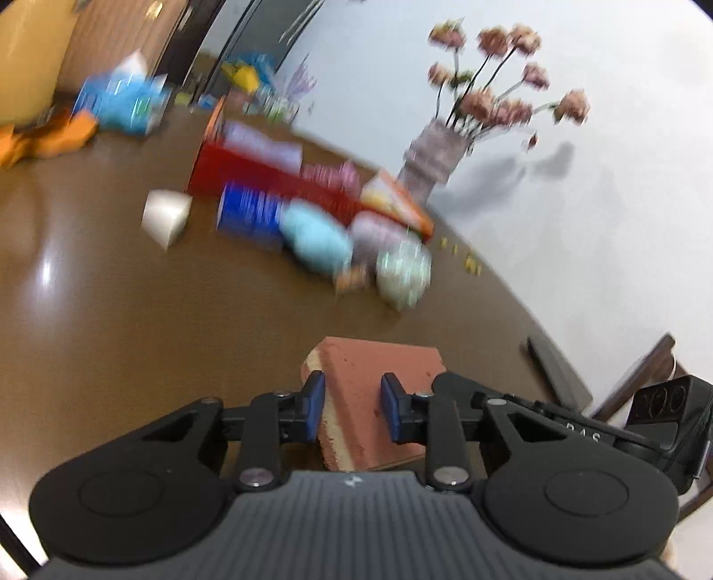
Report the point-to-point distance between pixel (161, 536) and the brown table at (134, 335). (Unit: inches) Return JSON.
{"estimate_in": 6.6}
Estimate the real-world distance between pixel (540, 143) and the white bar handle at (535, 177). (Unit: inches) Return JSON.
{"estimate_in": null}
